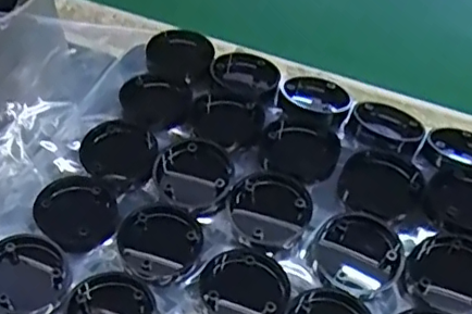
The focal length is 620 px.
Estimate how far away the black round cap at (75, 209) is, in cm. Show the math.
Endpoints: (32, 213), (118, 213)
Real size ≈ 3.2 cm
Apparent size = 118 - 32 = 86 px
Depth = focal length · real size / apparent size = 620 · 3.2 / 86 = 23.1 cm
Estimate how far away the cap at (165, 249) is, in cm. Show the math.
Endpoints: (116, 242), (204, 242)
Real size ≈ 3.3 cm
Apparent size = 204 - 116 = 88 px
Depth = focal length · real size / apparent size = 620 · 3.3 / 88 = 23.2 cm
